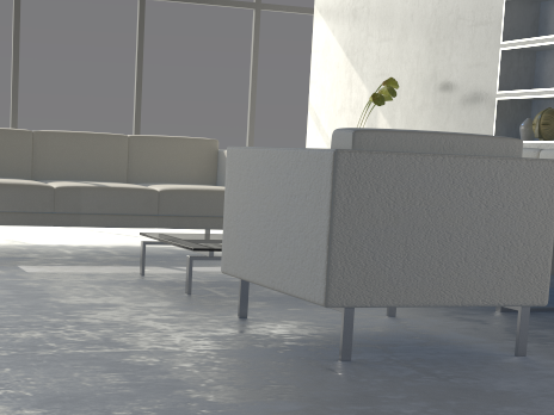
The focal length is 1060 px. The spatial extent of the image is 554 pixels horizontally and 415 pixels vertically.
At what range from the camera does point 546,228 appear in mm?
3232

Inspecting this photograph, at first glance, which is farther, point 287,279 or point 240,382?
point 287,279

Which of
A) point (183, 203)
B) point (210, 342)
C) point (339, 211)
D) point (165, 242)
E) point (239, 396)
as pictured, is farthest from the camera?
point (183, 203)

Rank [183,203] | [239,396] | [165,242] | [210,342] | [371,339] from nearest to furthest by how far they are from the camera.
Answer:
[239,396], [210,342], [371,339], [165,242], [183,203]

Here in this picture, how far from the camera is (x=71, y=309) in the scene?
366cm

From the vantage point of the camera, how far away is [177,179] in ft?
20.7

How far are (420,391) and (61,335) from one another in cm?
111

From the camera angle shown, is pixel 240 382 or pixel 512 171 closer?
pixel 240 382

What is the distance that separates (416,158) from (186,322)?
3.25ft

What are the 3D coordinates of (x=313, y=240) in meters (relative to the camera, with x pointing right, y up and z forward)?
(0.10, -0.09, 3.03)

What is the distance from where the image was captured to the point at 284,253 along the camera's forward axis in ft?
10.5

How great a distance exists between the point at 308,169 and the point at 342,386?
696 millimetres

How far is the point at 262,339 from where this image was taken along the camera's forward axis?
328cm

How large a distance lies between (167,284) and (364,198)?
5.67ft

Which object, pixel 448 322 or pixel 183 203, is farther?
pixel 183 203

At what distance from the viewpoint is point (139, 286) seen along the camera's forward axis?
438 centimetres

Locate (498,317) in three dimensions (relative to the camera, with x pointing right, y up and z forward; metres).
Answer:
(0.83, -0.42, 4.06)

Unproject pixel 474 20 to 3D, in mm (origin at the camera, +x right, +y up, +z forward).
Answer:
(1046, 991, 5885)

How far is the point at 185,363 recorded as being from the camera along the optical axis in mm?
2833

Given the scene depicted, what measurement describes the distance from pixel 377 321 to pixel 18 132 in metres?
2.91

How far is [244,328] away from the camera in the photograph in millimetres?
3466

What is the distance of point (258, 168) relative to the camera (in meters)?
3.39

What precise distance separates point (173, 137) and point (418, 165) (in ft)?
11.3
